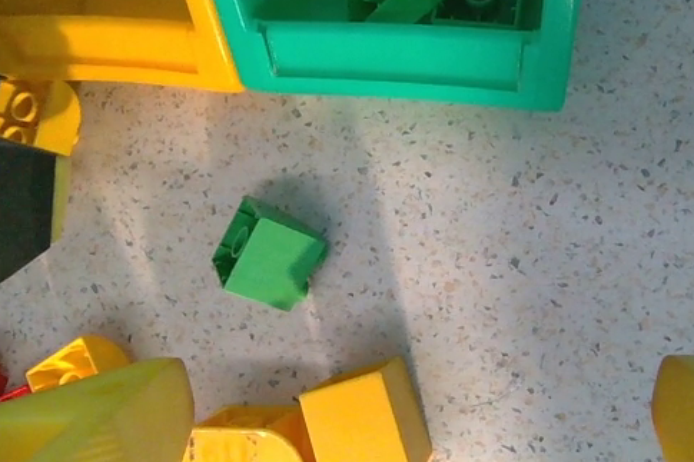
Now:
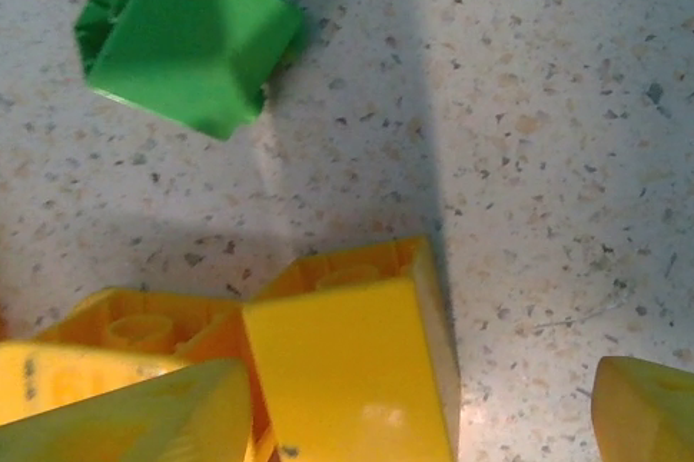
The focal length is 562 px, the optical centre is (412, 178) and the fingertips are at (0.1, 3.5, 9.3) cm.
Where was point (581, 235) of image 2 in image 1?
[488, 347]
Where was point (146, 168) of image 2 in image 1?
[247, 331]
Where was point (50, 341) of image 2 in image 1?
[201, 428]
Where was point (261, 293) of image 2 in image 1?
[308, 391]
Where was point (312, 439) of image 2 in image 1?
out of view
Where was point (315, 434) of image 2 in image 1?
out of view
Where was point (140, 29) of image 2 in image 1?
[248, 260]
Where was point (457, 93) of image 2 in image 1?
[410, 273]
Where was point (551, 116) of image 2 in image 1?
[461, 281]
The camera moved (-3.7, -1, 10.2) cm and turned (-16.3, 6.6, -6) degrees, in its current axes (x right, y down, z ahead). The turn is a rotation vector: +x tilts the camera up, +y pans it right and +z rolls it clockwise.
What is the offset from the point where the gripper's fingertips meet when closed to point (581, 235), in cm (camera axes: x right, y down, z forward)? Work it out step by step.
In image 1: (488, 347)
Lens distortion: small
With the camera's turn undone = (488, 347) rotated by (16.3, -6.6, 6) degrees = (412, 185)
Shift in x = 412 - 581 = -169 px
Pixels from centre = 412 - 412 = 0 px
Depth = (focal length × move right - pixels from centre × move ahead) / shift = (562 × (-3.7) - 0 × 10.2) / (-169) = (-2079.4 - 0) / (-169) = -2079.4 / (-169) = 12.3 cm
Right of the camera = (x - centre x) × depth / focal length = (581 - 412) × 12.3 / 562 = 3.7 cm
Down from the camera = (y - centre y) × depth / focal length = (235 - 178) × 12.3 / 562 = 1.2 cm
Offset = (right, down, depth) - fingertips = (3.7, 1.2, 12.3) - (0.1, 3.5, 9.3) = (3.6, -2.3, 3.0) cm
If I closed now, would that point be between the fingertips? no
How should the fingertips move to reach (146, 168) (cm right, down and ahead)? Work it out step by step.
In image 1: (247, 331)
Lens distortion: small
With the camera's turn undone = (247, 331) rotated by (16.3, -6.6, 6) degrees = (173, 149)
Shift in x = 173 - 146 = 27 px
Pixels from centre = 173 - 412 = -239 px
Depth = (focal length × move right - pixels from centre × move ahead) / shift = (562 × (-3.7) - (-239) × 10.2) / 27 = (-2079.4 - (-2437.8)) / 27 = 358.4 / 27 = 13.3 cm
Right of the camera = (x - centre x) × depth / focal length = (146 - 412) × 13.3 / 562 = -6.3 cm
Down from the camera = (y - centre y) × depth / focal length = (168 - 178) × 13.3 / 562 = -0.2 cm
Offset = (right, down, depth) - fingertips = (-6.3, -0.2, 13.3) - (0.1, 3.5, 9.3) = (-6.4, -3.7, 4.0) cm
If I closed now, would that point be between the fingertips? no
